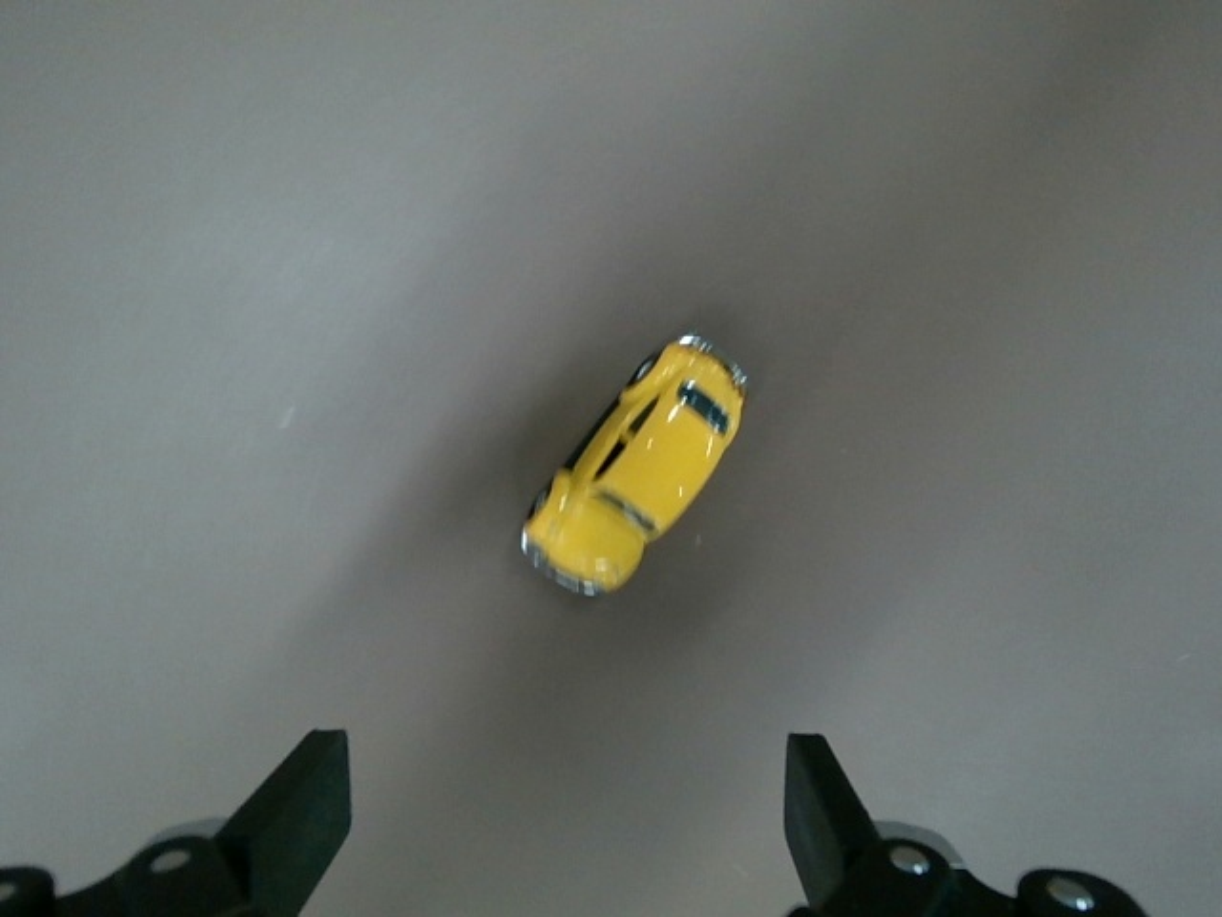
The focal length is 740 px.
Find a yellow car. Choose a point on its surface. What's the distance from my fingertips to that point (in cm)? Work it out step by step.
Where the fingertips would meet: pixel (570, 746), depth ≈ 16.4 cm
Yellow car: pixel (638, 469), depth ≈ 28.1 cm
Ahead = object depth - fingertip depth = 28.1 - 16.4 = 11.7 cm
Right of the fingertips ≈ 1.9 cm
Down from the fingertips ≈ -6.1 cm
Straight-line distance = sqrt(ahead^2 + right^2 + down^2) = sqrt(11.7^2 + 1.9^2 + (-6.1)^2) = 13.3 cm
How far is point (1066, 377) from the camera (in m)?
0.361
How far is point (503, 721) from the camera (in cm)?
32.6
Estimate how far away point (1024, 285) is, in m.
0.344
